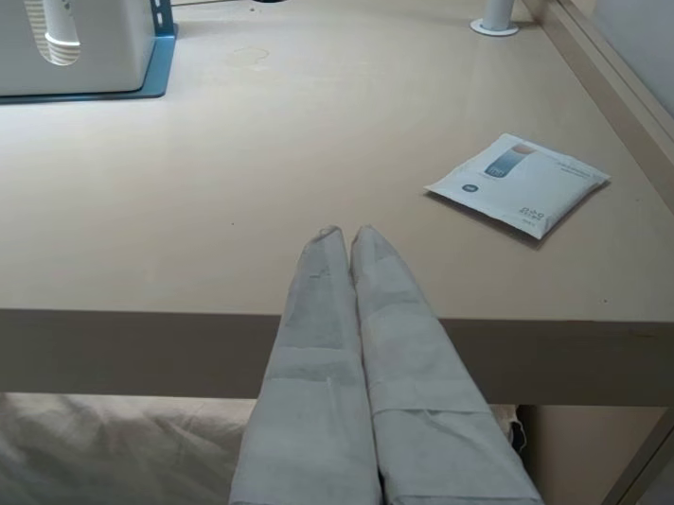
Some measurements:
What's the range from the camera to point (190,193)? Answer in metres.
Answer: ~0.502m
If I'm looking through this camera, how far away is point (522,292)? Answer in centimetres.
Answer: ~42.9cm
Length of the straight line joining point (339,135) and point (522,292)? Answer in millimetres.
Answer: ~239mm
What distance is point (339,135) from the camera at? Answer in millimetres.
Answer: ~584mm
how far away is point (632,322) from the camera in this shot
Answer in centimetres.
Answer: ~41.3cm
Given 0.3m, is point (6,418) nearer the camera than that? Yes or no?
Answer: No
